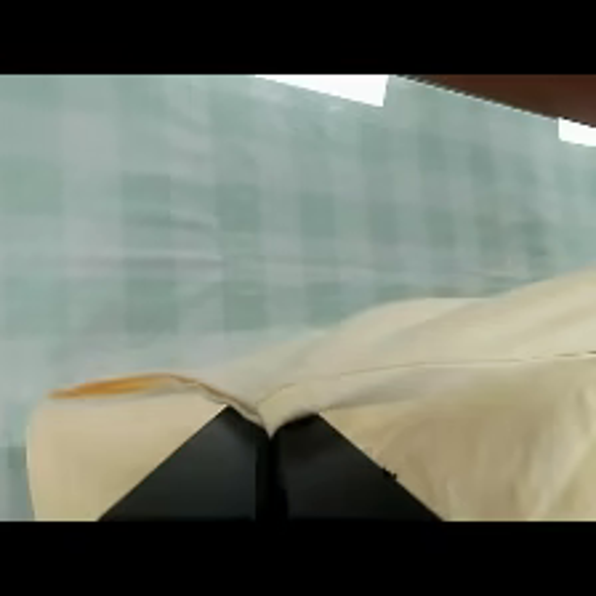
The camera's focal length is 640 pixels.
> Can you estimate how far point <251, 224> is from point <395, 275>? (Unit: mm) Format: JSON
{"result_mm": 155}
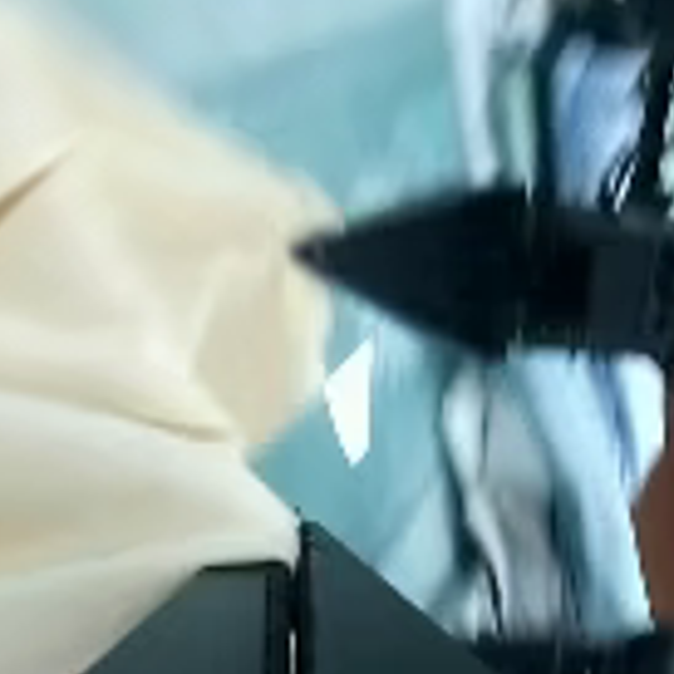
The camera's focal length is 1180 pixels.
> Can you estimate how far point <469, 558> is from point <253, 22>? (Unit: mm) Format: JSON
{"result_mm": 372}
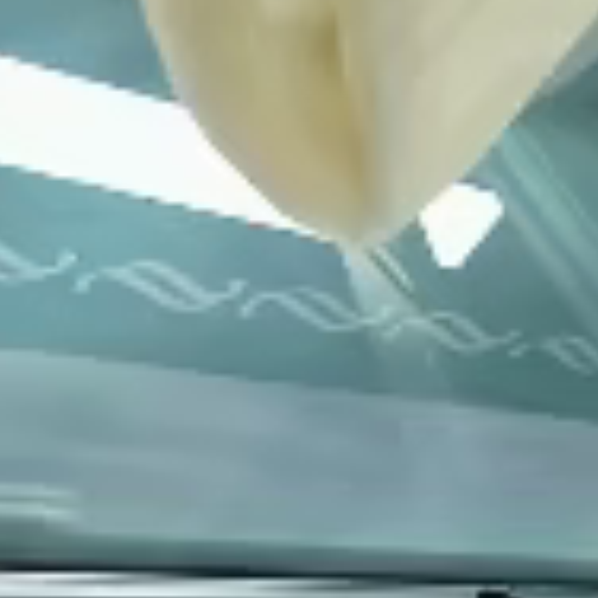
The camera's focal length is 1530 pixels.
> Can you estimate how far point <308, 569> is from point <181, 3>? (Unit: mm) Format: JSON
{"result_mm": 183}
